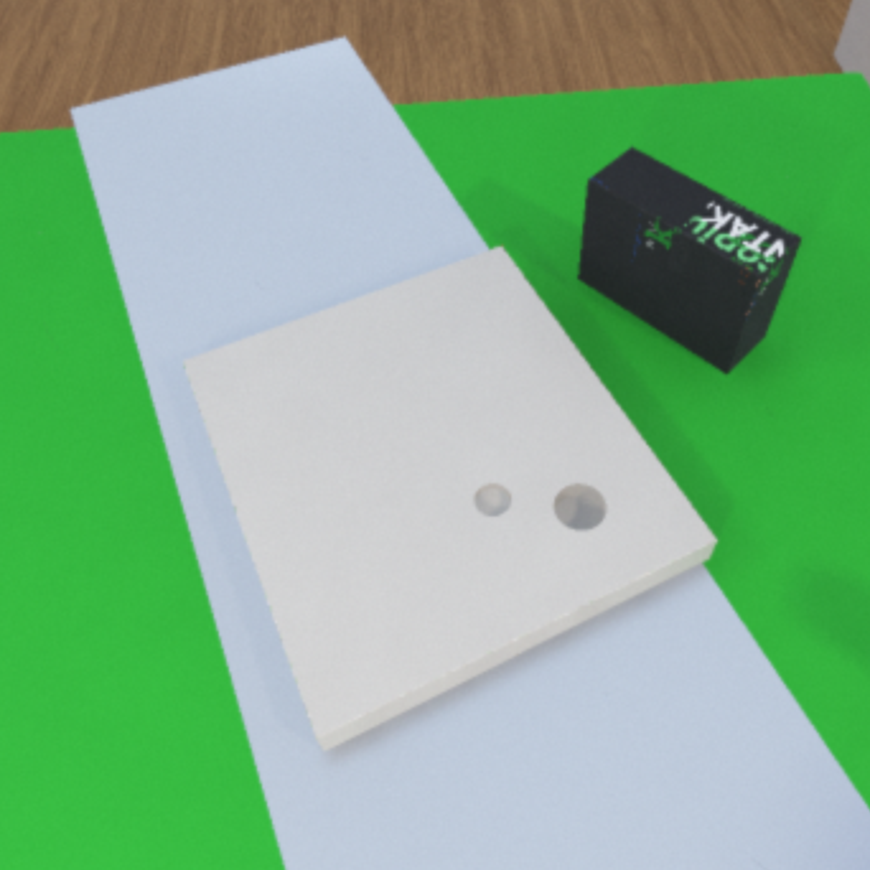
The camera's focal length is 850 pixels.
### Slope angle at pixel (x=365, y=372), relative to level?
Around 0°

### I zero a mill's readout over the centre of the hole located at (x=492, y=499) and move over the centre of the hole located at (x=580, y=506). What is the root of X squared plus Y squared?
Around 39mm

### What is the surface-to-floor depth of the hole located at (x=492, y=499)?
Around 5mm

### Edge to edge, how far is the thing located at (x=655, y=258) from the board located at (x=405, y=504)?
Around 34mm

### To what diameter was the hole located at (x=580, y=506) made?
Around 23mm

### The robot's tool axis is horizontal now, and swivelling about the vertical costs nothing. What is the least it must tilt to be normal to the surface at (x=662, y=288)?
Around 0°

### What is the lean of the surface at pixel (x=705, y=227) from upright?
Around 89°

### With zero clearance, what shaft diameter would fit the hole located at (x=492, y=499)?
Around 17mm

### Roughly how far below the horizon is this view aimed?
Around 56°

